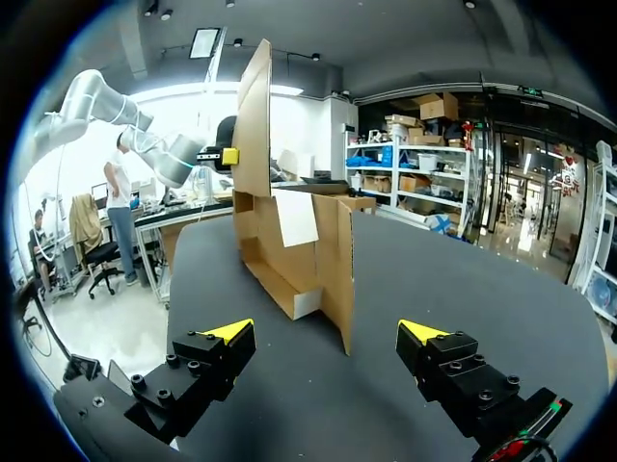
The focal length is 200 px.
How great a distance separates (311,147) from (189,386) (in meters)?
4.015

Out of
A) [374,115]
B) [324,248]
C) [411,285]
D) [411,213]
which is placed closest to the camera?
[324,248]

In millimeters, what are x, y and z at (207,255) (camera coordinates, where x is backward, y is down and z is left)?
(-396, 19, 254)

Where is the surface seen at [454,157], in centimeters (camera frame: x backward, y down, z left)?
(-212.6, -121.1, -177.2)

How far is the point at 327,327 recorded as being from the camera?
0.215 meters

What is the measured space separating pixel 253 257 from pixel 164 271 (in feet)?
6.314

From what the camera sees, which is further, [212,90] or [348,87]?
[348,87]

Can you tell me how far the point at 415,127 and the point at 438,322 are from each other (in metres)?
2.992

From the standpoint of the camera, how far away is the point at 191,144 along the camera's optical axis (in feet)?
1.321

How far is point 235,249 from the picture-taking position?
43.2 cm

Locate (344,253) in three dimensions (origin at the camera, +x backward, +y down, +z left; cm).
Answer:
(-15.9, 0.5, -1.7)

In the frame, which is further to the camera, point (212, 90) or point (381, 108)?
point (381, 108)

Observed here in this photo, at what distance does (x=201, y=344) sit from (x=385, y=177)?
3340 millimetres

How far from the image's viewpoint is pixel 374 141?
3.082 meters

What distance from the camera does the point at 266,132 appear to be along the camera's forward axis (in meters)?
0.155

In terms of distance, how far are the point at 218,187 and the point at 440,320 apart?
322.1 cm

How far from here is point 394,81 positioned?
232.5 centimetres

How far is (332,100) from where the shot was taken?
3168mm

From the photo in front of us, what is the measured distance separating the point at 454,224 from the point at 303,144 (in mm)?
2912

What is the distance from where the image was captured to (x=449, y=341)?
2.63 inches

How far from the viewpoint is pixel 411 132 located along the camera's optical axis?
7.886 feet

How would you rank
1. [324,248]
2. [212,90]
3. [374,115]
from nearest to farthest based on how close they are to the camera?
[324,248] < [212,90] < [374,115]

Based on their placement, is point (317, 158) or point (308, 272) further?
point (317, 158)
